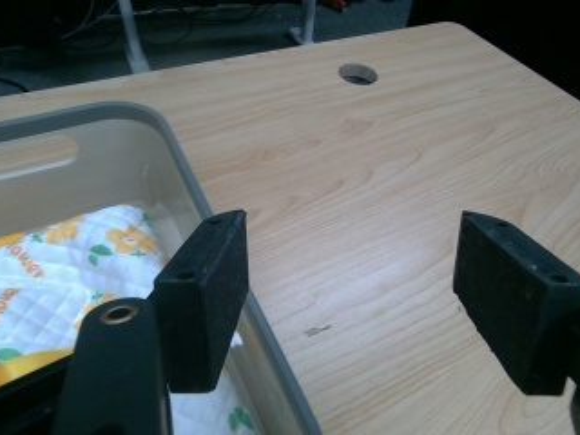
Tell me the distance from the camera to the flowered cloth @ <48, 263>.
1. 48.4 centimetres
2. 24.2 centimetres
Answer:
2. 24.2 centimetres
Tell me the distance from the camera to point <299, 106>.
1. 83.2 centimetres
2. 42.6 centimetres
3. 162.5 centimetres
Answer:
2. 42.6 centimetres
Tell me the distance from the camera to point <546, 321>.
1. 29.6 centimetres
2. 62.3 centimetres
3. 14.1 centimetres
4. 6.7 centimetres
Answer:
4. 6.7 centimetres
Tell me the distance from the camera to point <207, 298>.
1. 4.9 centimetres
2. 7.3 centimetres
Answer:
2. 7.3 centimetres
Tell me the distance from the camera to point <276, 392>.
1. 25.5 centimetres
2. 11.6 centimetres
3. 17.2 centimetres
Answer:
3. 17.2 centimetres
